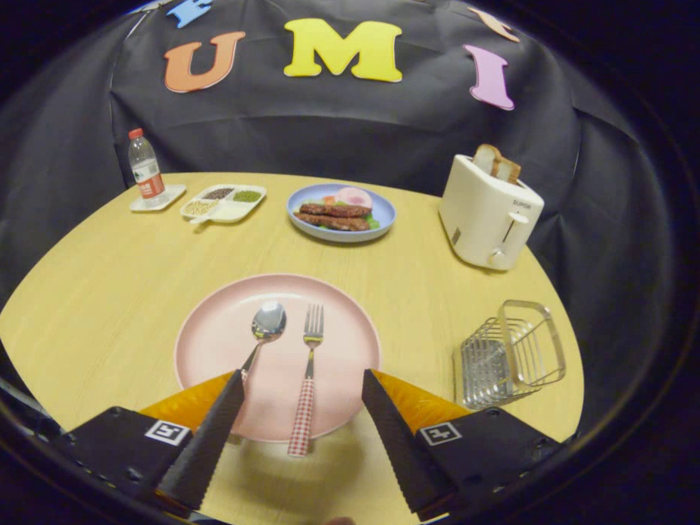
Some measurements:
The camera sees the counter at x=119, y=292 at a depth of 229 mm.
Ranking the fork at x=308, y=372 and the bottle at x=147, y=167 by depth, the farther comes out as the bottle.
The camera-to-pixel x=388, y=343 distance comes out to 256 mm.
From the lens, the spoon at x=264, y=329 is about 228 mm away.
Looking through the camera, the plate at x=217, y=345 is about 206 mm away.
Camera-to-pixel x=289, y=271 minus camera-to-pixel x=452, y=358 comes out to 82 mm.
